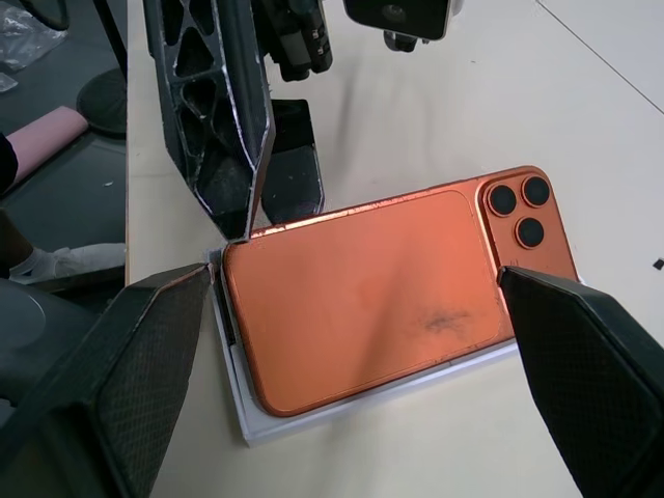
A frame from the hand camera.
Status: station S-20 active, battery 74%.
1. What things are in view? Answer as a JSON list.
["orange phone or phone box", "black gripper fingers", "black bracket", "white tabletop", "pink rolled item", "clear plastic bag"]
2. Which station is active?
The active station is S-20.
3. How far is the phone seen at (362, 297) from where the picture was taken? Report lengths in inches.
6.2 inches
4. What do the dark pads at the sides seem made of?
Black textured rubber or plastic
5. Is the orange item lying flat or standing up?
Lying flat
